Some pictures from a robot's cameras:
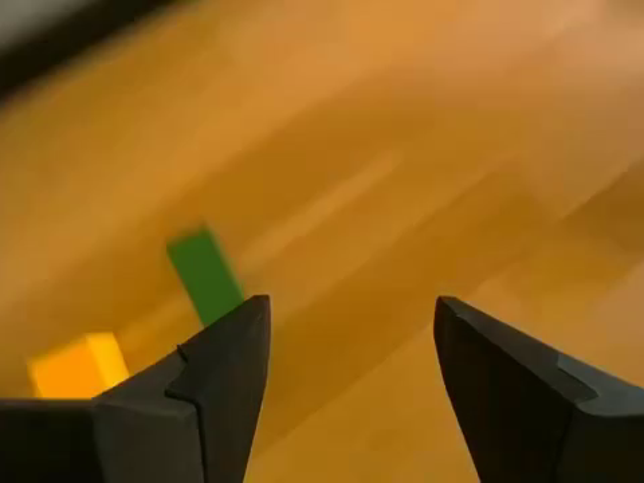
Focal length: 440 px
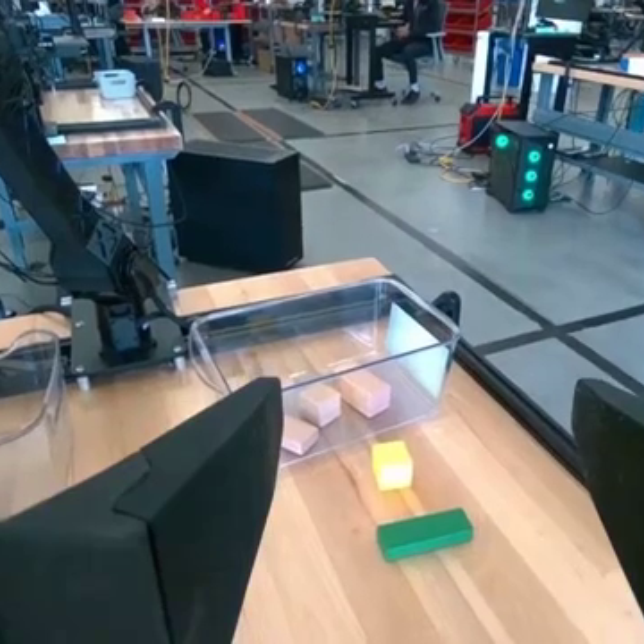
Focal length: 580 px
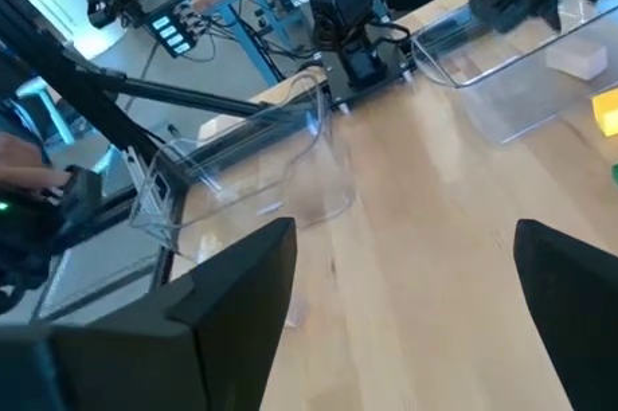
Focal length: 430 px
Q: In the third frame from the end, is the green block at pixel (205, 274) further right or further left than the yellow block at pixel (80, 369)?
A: Right.
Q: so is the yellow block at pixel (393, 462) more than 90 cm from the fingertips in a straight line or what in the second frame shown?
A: No.
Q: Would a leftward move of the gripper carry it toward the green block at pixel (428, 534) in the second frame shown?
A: No.
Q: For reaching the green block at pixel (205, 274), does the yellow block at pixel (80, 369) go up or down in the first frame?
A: Up.
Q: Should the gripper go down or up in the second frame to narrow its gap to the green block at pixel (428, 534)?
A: Down.
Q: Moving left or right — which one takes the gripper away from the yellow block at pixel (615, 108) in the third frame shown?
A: Left.
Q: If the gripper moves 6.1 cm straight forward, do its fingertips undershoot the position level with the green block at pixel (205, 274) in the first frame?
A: Yes.
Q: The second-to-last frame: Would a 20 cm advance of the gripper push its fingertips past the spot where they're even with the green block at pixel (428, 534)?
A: No.
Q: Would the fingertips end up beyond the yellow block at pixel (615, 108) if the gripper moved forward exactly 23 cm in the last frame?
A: No.
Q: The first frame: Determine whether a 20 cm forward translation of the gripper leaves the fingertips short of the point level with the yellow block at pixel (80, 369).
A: No.
